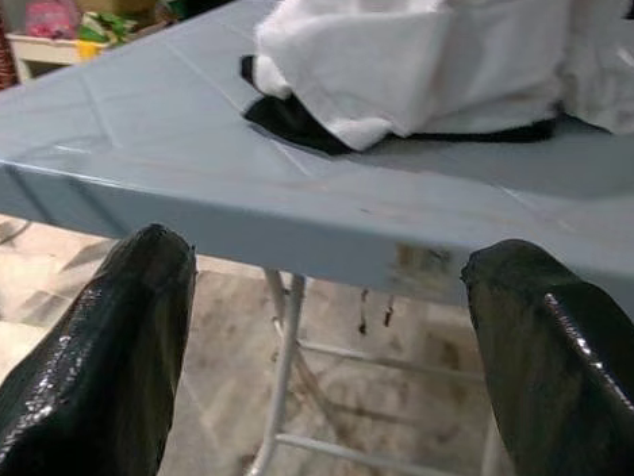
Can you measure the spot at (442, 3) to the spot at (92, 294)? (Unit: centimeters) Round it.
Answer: roughly 33 centimeters
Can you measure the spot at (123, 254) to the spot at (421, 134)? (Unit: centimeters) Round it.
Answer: roughly 34 centimeters
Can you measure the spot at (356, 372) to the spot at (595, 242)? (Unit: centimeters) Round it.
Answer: roughly 92 centimeters
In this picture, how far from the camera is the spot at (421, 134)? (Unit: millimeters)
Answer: I'd estimate 403 millimeters.
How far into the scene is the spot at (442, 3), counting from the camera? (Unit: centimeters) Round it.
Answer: 34 centimeters or so.
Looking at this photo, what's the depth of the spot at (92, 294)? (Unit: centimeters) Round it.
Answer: Close to 7 centimeters.
